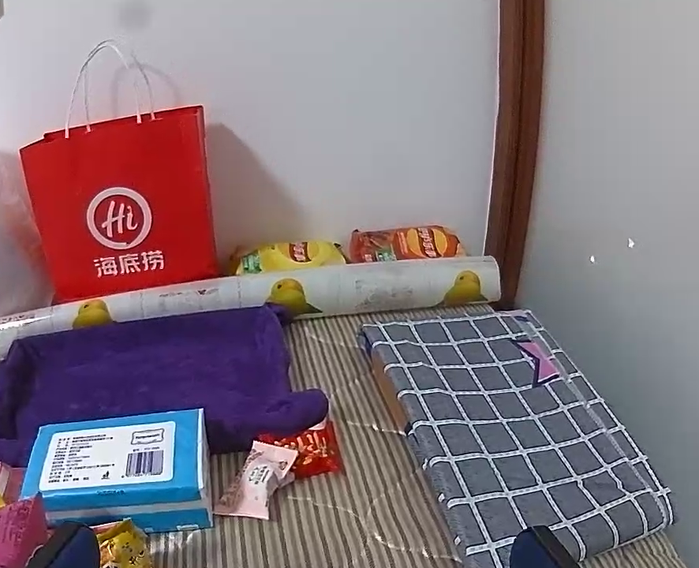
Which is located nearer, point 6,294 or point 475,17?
point 6,294

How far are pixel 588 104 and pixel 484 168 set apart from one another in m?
0.236

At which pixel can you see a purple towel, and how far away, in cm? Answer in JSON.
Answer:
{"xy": [145, 375], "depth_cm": 51.5}

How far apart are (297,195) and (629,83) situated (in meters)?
0.503

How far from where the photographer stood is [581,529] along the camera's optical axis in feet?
1.062

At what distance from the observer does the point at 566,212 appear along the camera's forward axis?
0.674 metres

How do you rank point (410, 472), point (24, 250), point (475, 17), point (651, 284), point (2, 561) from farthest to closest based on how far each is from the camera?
point (475, 17), point (24, 250), point (651, 284), point (410, 472), point (2, 561)

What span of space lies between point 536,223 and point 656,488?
48.3 centimetres

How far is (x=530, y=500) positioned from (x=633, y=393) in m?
0.290

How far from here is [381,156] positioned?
74.1 cm

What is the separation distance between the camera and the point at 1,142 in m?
0.565

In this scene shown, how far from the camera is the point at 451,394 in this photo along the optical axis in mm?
459

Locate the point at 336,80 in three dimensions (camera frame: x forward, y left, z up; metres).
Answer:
(0.674, 0.013, 0.302)

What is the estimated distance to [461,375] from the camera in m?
0.492

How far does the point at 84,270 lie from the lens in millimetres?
575

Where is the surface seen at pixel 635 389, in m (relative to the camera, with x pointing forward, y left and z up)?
(0.537, -0.370, -0.114)

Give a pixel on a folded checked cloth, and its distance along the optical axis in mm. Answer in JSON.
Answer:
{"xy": [517, 426], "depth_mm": 432}

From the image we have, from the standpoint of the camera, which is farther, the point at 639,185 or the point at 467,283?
the point at 467,283

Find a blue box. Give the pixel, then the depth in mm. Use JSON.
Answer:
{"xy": [123, 470], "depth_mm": 320}

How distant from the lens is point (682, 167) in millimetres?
441
